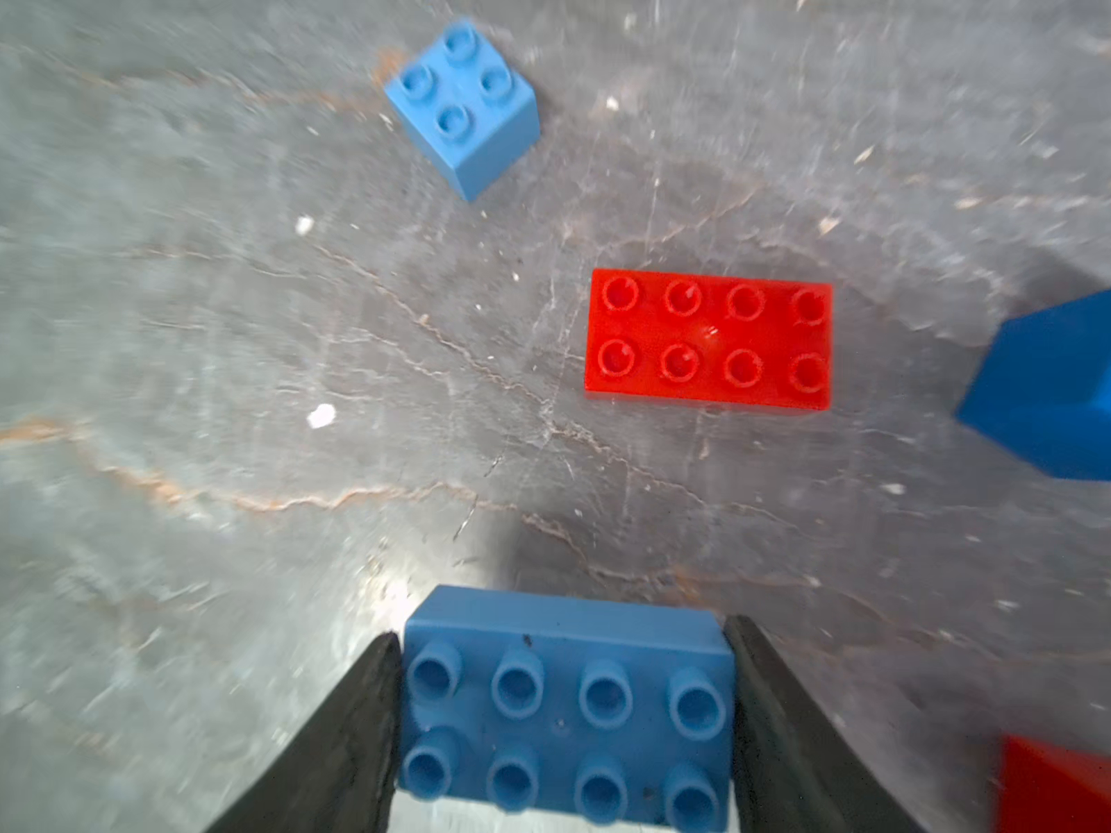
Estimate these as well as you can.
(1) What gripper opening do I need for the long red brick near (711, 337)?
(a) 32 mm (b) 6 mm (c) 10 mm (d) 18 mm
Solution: (a)
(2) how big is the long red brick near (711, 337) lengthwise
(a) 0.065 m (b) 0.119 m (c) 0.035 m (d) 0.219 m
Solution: (a)
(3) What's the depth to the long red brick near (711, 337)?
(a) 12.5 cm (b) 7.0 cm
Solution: (a)
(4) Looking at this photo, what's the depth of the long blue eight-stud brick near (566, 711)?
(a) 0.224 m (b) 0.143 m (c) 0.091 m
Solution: (c)
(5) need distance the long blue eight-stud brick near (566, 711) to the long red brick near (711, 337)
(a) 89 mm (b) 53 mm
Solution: (a)
